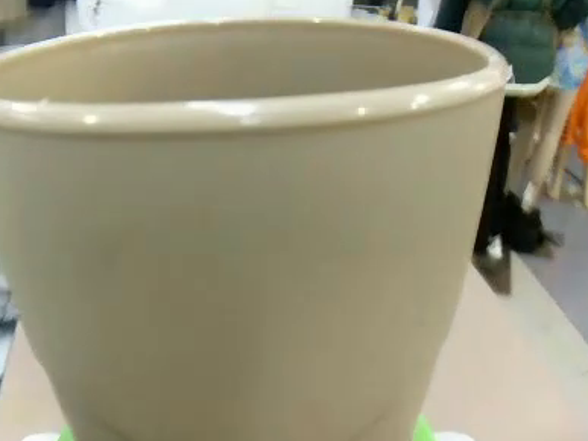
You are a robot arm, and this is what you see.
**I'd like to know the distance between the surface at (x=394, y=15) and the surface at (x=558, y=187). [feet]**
4.5 ft

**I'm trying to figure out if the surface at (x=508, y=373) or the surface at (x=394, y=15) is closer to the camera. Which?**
the surface at (x=508, y=373)

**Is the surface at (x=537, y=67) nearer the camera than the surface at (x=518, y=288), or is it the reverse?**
the surface at (x=537, y=67)

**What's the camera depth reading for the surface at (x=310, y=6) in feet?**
13.1 ft

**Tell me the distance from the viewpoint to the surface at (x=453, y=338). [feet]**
2.0 ft

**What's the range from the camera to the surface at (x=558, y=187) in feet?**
9.2 ft

